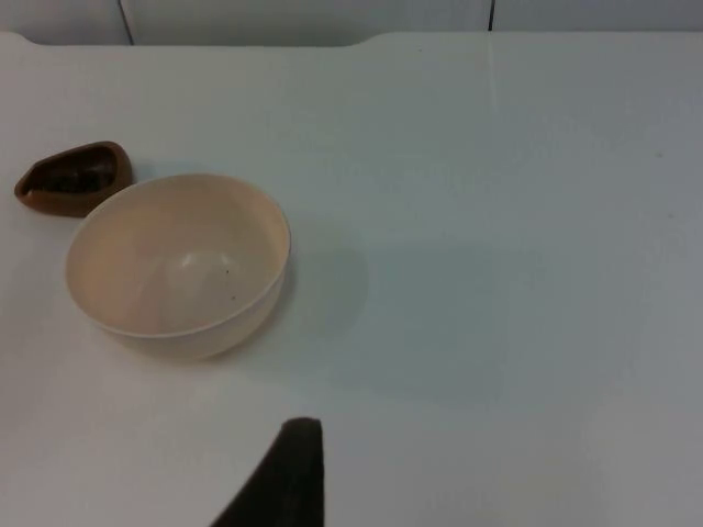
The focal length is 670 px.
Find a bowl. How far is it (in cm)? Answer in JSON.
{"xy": [177, 262], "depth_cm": 51.0}
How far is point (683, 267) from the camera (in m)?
0.498
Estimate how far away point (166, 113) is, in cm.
64.8
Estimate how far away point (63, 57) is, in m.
0.720
